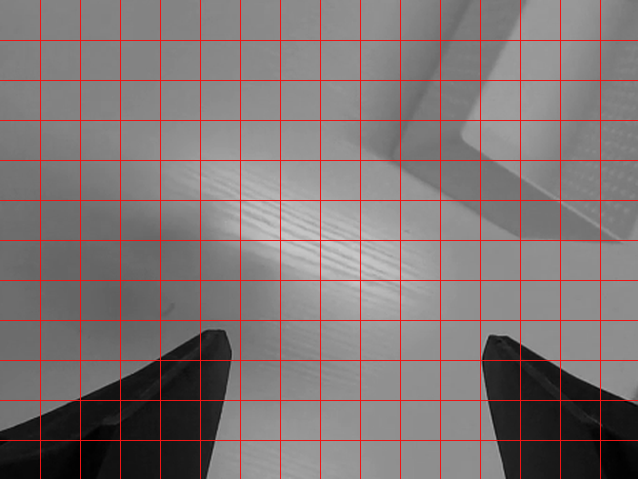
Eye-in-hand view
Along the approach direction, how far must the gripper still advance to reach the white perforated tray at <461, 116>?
16.3 cm.

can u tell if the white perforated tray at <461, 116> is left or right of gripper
Right.

